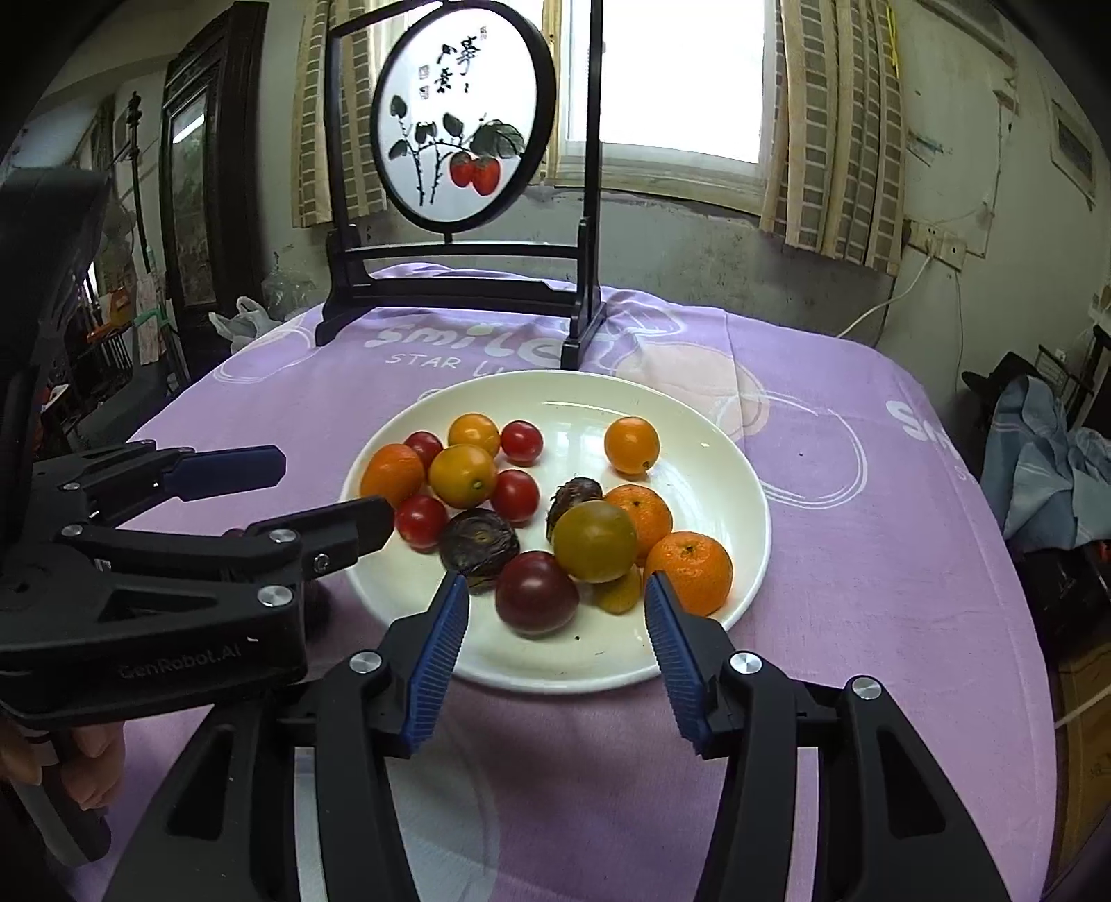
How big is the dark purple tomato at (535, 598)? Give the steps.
Physical span ~ 3.9 cm
Edge pixels: (509, 562), (558, 630)
Apparent span = sqrt((558 - 509)**2 + (630 - 562)**2) = 84 px
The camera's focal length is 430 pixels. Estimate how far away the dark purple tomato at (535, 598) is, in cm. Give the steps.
Depth = focal length * physical span / apparent span = 430 * 3.9 / 84 = 20.0 cm
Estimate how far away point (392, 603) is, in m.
0.193
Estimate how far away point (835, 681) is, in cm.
17.2
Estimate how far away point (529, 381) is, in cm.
33.8
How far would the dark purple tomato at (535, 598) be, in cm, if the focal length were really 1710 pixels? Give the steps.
Depth = focal length * physical span / apparent span = 1710 * 3.9 / 84 = 79.4 cm
